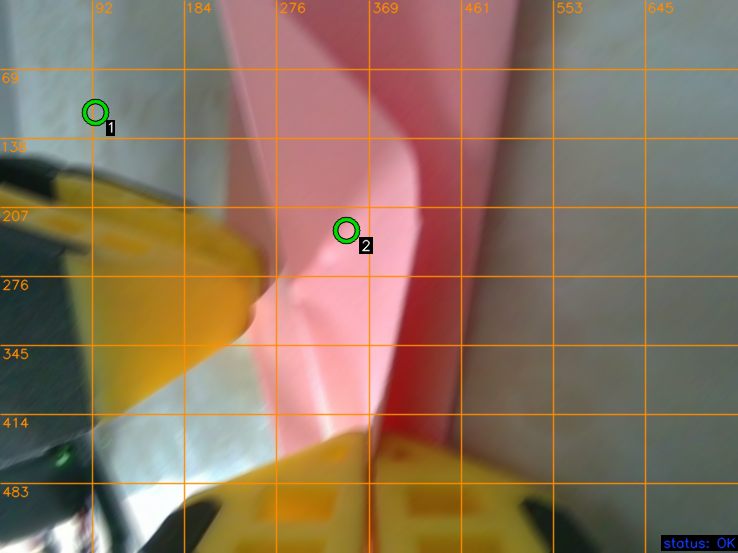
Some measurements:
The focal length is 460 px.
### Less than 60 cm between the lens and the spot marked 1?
yep

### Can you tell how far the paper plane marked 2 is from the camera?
9.2 cm

